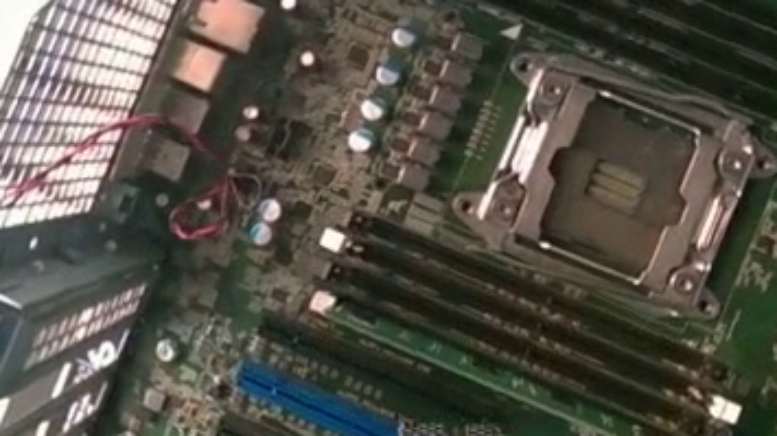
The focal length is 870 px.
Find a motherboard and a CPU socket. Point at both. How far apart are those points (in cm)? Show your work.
Motherboard: pixel (535, 176), depth: about 30.9 cm
CPU socket: pixel (622, 176), depth: about 31.3 cm
Difference in the image plane: about 3.3 cm
Depth difference = 31.3 - 30.9 = 0.4 cm
Total distance = sqrt(difference in the image plane^2 + depth difference^2) = sqrt(3.3^2 + 0.4^2) = 3.3 cm
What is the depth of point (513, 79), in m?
0.319
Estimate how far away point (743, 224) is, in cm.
31.2
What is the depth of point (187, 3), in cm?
29.4
